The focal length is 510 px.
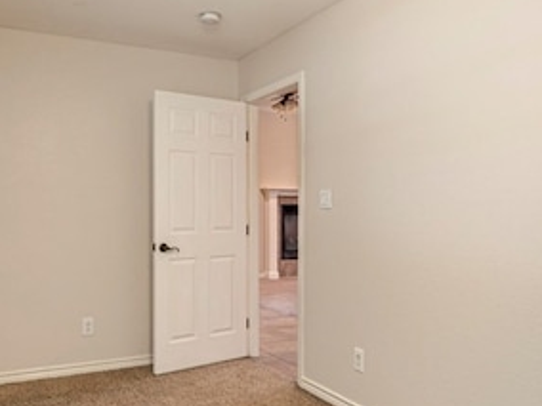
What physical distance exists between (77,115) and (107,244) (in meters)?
0.95

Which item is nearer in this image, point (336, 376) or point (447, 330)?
point (447, 330)

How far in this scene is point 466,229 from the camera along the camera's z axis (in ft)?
7.59

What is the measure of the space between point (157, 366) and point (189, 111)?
6.06 feet

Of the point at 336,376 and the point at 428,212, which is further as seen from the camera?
the point at 336,376

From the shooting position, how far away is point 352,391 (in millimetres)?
2907

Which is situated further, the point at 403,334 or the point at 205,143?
the point at 205,143

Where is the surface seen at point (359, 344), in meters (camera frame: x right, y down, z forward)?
(0.49, 0.80, 2.87)

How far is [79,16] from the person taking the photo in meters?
3.22

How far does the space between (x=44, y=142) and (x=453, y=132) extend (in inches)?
103

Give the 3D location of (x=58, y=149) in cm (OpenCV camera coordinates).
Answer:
(-150, -37, 353)

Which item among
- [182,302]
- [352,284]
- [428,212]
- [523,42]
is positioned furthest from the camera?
[182,302]

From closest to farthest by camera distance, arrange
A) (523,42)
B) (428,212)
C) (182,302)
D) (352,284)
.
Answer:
1. (523,42)
2. (428,212)
3. (352,284)
4. (182,302)

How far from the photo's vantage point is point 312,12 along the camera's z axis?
3281mm

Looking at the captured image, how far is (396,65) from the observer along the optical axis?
271 cm

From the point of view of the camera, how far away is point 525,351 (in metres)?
2.06

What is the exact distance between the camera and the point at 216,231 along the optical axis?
152 inches

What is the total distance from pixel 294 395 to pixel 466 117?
75.9 inches

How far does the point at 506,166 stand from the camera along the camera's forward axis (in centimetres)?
217

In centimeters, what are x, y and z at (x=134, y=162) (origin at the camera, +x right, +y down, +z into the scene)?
(-103, -29, 380)

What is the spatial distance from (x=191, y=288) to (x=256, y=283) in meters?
0.58

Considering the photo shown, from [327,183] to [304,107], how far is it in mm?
545

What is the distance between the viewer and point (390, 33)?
108 inches
